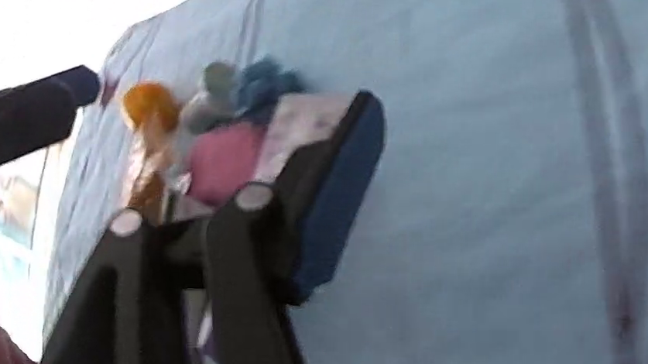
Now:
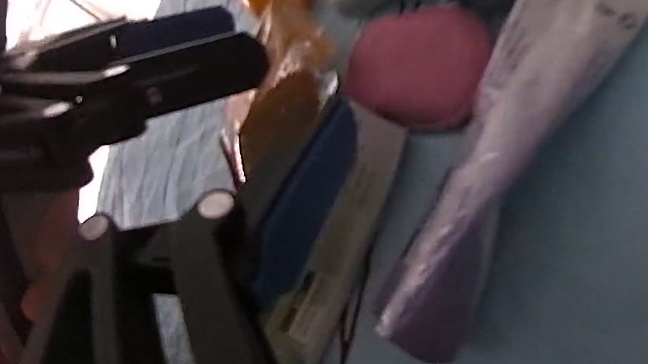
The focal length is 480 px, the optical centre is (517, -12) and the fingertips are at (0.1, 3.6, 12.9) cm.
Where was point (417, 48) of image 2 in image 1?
[224, 155]
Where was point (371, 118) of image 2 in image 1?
[198, 206]
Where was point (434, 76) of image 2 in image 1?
[232, 175]
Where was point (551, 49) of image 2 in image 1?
[285, 155]
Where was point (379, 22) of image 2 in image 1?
[206, 136]
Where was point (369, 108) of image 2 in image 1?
[198, 198]
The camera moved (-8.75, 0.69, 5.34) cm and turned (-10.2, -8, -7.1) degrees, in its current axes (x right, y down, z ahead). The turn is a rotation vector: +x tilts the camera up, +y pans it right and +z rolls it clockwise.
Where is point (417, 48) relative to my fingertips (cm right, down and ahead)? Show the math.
In image 1: (224, 155)
Lens distortion: too large to triangulate
Depth ≈ 17.4 cm
Right of the camera = (x - centre x) × depth / focal length = (417 - 517) × 17.4 / 480 = -3.6 cm
Down from the camera = (y - centre y) × depth / focal length = (48 - (-12)) × 17.4 / 480 = 2.2 cm
Offset = (right, down, depth) - fingertips = (-3.6, 2.2, 17.4) - (0.1, 3.6, 12.9) = (-3.7, -1.4, 4.5) cm
Between the fingers? no
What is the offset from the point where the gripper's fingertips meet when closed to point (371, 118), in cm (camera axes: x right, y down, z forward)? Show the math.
In image 1: (198, 206)
Lens distortion: too large to triangulate
Depth ≈ 15.9 cm
Right of the camera ≈ -5.2 cm
Down from the camera ≈ 4.6 cm
Offset = (right, down, depth) - fingertips = (-5.2, 4.6, 15.9) - (0.1, 3.6, 12.9) = (-5.3, 1.0, 3.0) cm
Between the fingers? no
